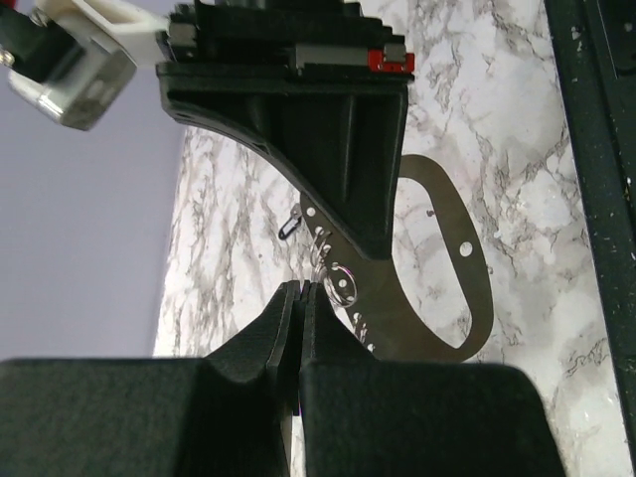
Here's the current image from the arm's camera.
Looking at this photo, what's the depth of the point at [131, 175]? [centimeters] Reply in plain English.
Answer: In this image, the depth of the point at [131, 175] is roughly 77.5 centimetres.
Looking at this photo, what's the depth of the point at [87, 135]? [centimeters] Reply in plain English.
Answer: In this image, the depth of the point at [87, 135] is roughly 72.0 centimetres.
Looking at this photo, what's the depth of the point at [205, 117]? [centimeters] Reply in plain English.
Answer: In this image, the depth of the point at [205, 117] is roughly 15.1 centimetres.
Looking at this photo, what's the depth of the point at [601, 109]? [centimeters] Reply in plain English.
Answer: In this image, the depth of the point at [601, 109] is roughly 35.0 centimetres.
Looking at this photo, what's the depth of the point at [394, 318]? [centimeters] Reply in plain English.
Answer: In this image, the depth of the point at [394, 318] is roughly 20.5 centimetres.
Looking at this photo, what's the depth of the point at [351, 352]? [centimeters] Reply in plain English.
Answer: In this image, the depth of the point at [351, 352] is roughly 8.4 centimetres.
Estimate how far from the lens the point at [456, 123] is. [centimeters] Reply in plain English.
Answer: The point at [456, 123] appears at a camera distance of 43.1 centimetres.
